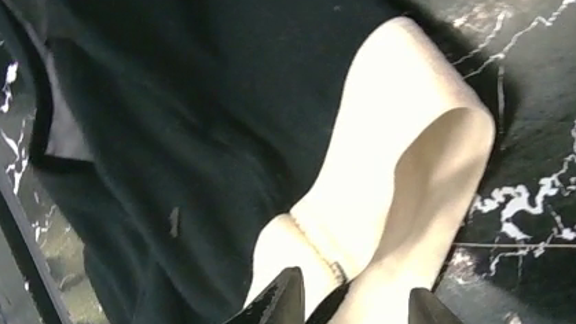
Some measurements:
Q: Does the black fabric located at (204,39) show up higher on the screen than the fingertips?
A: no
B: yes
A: B
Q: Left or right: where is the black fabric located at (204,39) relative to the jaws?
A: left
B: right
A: A
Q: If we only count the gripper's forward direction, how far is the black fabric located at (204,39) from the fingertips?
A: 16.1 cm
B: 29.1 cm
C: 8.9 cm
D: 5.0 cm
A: C
